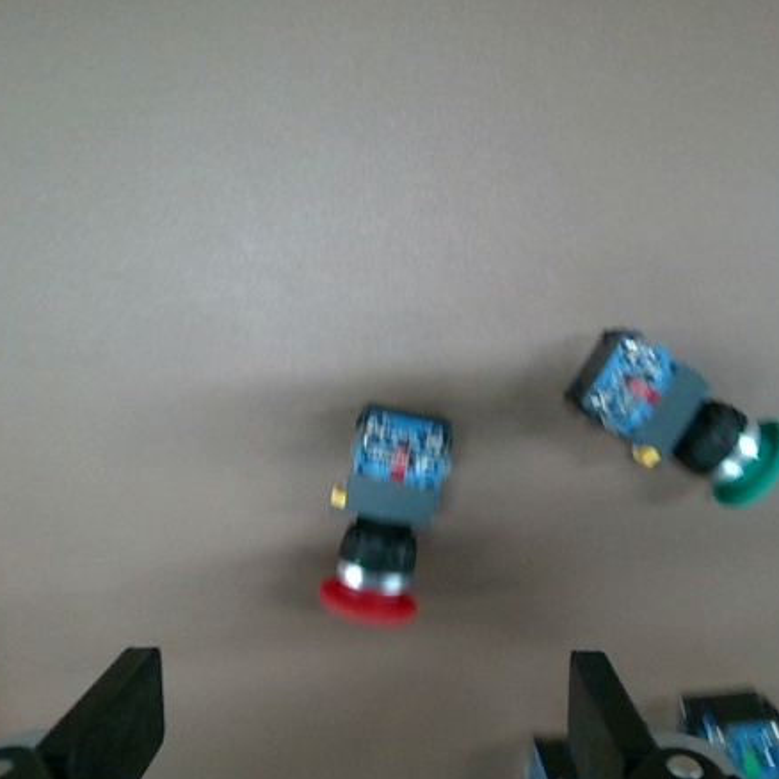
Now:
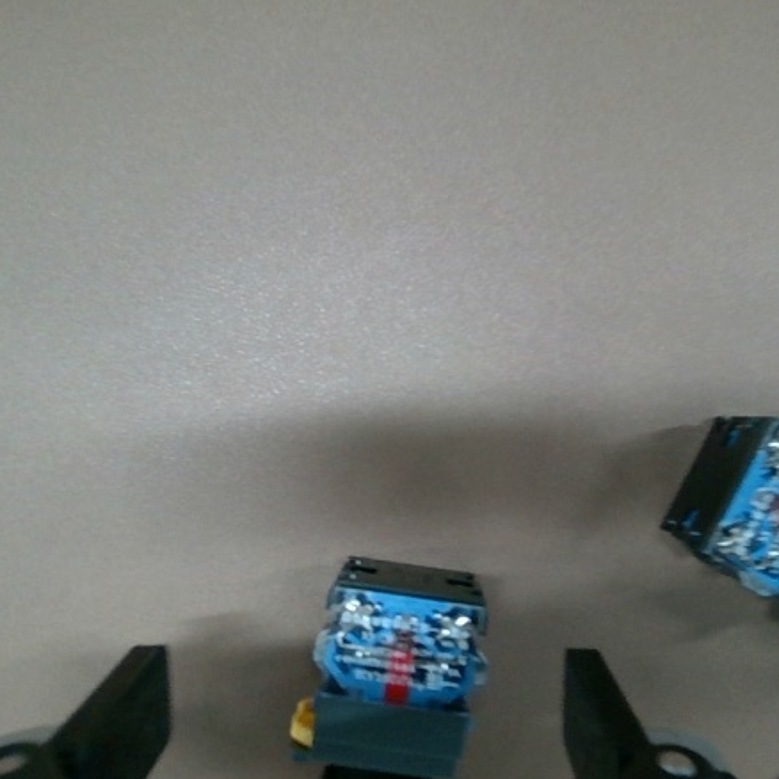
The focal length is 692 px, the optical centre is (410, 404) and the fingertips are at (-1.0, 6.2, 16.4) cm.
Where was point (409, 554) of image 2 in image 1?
[406, 404]
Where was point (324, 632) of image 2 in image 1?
[355, 440]
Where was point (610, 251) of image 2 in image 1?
[545, 218]
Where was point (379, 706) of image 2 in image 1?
[387, 484]
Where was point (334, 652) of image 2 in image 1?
[361, 452]
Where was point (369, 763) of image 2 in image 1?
[378, 516]
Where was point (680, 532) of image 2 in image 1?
[573, 398]
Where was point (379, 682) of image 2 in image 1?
[387, 470]
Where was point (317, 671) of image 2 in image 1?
[350, 462]
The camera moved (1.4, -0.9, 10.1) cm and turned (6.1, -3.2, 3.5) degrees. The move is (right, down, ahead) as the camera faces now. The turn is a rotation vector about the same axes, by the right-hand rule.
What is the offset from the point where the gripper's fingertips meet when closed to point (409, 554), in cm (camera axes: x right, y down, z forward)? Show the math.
Same point in image 1: (406, 404)
Lens distortion: small
Without the rotation = (406, 404) rotated by (-6.1, 3.2, -3.5) degrees = (447, 477)
Disparity in y = 477 - 554 = -77 px
Pixels from centre = 477 - 404 = 73 px
Depth = (focal length × move down - pixels from centre × move ahead) / disparity = (692 × (-0.9) - 73 × 10.1) / (-77) = (-622.8 - 737.3) / (-77) = -1360.1 / (-77) = 17.7 cm
Right of the camera = (x - centre x) × depth / focal length = (409 - 410) × 17.7 / 692 = 0.0 cm
Down from the camera = (y - centre y) × depth / focal length = (554 - 404) × 17.7 / 692 = 3.8 cm
Offset = (right, down, depth) - fingertips = (0.0, 3.8, 17.7) - (-1.0, 6.2, 16.4) = (1.0, -2.4, 1.3) cm
If I closed now, would that point be between the fingertips? no
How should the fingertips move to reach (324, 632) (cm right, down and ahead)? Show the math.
Same point in image 1: (355, 440)
Lens distortion: small
Without the rotation = (355, 440) rotated by (-6.1, 3.2, -3.5) degrees = (398, 516)
Disparity in y = 516 - 632 = -116 px
Pixels from centre = 516 - 404 = 112 px
Depth = (focal length × move down - pixels from centre × move ahead) / disparity = (692 × (-0.9) - 112 × 10.1) / (-116) = (-622.8 - 1131.2) / (-116) = -1754 / (-116) = 15.1 cm
Right of the camera = (x - centre x) × depth / focal length = (324 - 410) × 15.1 / 692 = -1.9 cm
Down from the camera = (y - centre y) × depth / focal length = (632 - 404) × 15.1 / 692 = 5.0 cm
Offset = (right, down, depth) - fingertips = (-1.9, 5.0, 15.1) - (-1.0, 6.2, 16.4) = (-0.9, -1.2, -1.3) cm
If I closed now, would that point be between the fingertips? maybe
